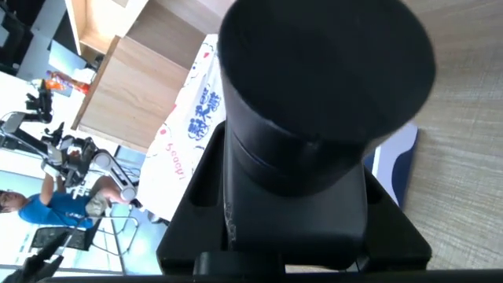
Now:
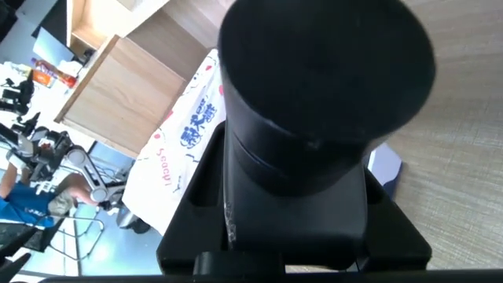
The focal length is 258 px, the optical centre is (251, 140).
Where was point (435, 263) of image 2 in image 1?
[463, 238]
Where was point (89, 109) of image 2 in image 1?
[102, 113]
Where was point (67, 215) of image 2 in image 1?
[104, 215]
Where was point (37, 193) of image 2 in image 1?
[74, 198]
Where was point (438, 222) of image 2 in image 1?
[465, 192]
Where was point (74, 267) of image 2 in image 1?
[117, 262]
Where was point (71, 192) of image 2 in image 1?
[104, 193]
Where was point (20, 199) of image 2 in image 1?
[60, 204]
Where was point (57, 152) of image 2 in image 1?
[84, 158]
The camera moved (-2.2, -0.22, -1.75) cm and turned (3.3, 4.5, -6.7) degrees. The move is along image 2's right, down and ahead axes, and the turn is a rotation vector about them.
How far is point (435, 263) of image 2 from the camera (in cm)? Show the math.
Same point in image 1: (463, 238)
Lens distortion: small
Corrected for the turn = (463, 238) rotated by (-3.3, -4.5, 6.7) degrees = (423, 272)
Disparity in x = 423 - 435 = -12 px
Pixels from centre = 423 - 251 = 172 px
Depth = (focal length · move right - pixels from centre · move ahead) / disparity = (258 · (-2.2) - 172 · (-1.75)) / (-12) = (-567.6 - (-301)) / (-12) = -266.6 / (-12) = 22.2 cm
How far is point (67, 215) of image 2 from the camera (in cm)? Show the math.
Same point in image 1: (104, 215)
Lens distortion: small
Corrected for the turn = (104, 215) rotated by (-3.3, -4.5, 6.7) degrees = (64, 215)
Disparity in x = 64 - 67 = -3 px, too small to triangulate
Depth by eye ≈ 241.1 cm
